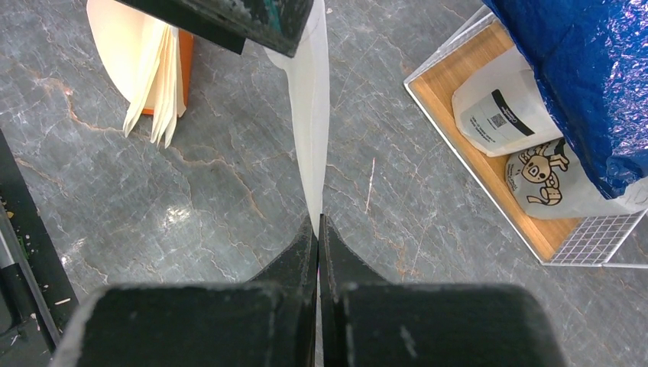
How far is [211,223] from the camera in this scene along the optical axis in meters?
0.339

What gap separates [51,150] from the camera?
1.032 feet

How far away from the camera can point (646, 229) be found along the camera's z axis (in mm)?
495

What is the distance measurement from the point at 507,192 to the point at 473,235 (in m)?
0.074

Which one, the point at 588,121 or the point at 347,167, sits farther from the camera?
the point at 347,167

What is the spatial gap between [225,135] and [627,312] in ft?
1.927

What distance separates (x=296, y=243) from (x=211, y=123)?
0.288 metres

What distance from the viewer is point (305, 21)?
70 millimetres

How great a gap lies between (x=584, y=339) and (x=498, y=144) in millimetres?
289

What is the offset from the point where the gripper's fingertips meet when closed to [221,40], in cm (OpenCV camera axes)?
(-2.8, -6.1, -5.2)

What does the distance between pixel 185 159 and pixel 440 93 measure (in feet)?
1.066

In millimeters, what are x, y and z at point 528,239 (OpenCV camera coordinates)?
(269, 72, 427)

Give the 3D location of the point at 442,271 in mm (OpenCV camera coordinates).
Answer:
(145, 105, 395)

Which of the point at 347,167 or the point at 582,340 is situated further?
the point at 582,340

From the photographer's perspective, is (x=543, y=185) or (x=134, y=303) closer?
(x=134, y=303)

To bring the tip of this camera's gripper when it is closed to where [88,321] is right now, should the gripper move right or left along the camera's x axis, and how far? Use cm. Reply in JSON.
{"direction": "left", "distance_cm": 2.1}

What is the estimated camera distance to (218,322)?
0.104ft

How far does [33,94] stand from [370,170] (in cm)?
35.8

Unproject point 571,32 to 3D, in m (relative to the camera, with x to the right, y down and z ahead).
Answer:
(0.165, -0.100, 0.216)

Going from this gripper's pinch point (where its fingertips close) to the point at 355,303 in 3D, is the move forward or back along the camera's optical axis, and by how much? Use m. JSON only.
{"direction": "back", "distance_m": 0.116}

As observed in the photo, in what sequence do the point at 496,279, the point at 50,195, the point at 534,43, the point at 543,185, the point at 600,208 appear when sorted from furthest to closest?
the point at 496,279, the point at 543,185, the point at 600,208, the point at 50,195, the point at 534,43

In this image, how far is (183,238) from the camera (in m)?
0.330

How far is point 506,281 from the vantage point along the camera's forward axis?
416 millimetres

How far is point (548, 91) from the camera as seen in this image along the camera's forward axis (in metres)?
0.240

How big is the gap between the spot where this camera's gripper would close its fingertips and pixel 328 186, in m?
0.230

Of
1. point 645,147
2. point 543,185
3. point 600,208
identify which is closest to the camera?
point 645,147

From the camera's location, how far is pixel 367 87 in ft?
1.370
